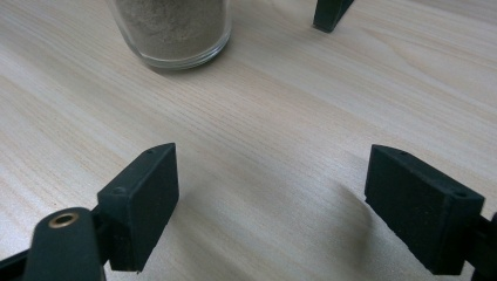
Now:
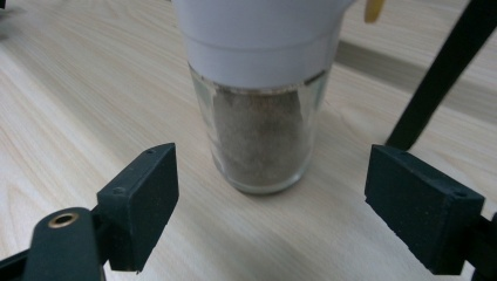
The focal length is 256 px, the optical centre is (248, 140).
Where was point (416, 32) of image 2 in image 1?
out of view
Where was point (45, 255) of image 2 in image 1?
on the gripper
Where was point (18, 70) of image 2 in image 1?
out of view
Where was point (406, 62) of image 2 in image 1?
out of view
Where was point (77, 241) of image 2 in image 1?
on the gripper
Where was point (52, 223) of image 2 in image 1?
on the gripper
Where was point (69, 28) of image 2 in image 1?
out of view
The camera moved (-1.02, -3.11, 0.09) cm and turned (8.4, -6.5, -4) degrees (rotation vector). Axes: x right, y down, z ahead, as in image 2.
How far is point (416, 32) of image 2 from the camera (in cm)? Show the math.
Match in image 1: out of view, so can't triangulate
Depth ≈ 30.1 cm
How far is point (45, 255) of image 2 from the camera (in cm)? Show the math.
Match in image 1: it moves with the camera, so can't triangulate
Depth ≈ 5.0 cm
